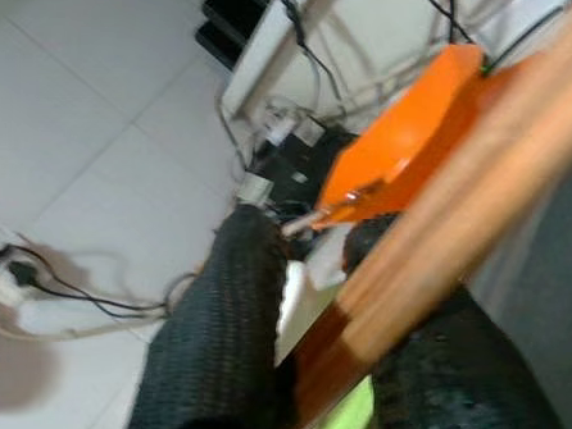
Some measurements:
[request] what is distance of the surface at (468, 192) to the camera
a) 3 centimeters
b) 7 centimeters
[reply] b
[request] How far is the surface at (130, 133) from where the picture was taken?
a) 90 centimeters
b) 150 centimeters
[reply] a
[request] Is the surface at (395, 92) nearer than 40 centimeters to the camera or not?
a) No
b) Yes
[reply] a
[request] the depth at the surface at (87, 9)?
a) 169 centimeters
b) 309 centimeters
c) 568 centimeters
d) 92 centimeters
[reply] d
